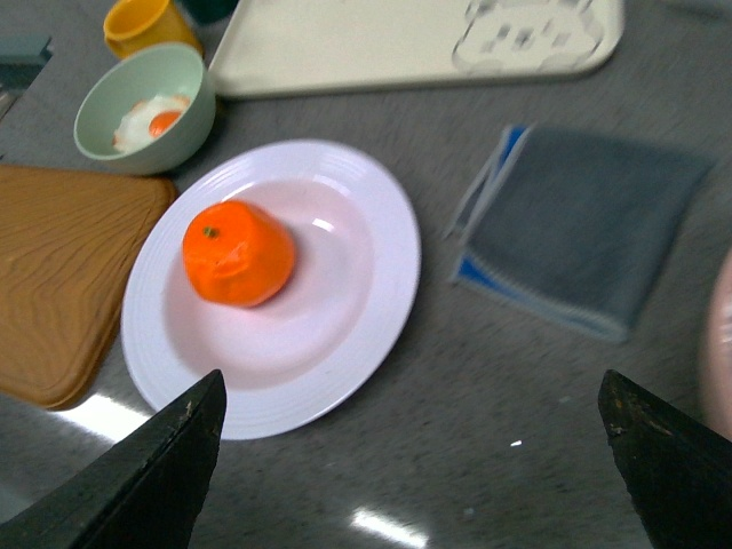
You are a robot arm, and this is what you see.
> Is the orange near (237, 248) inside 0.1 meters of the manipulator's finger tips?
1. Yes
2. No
2. No
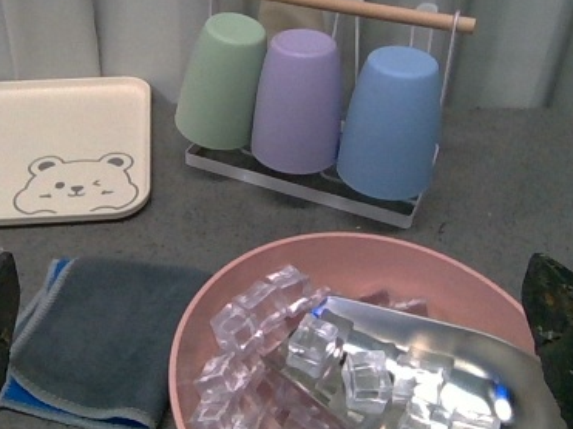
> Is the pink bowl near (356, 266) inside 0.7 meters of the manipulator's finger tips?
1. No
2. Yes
2. Yes
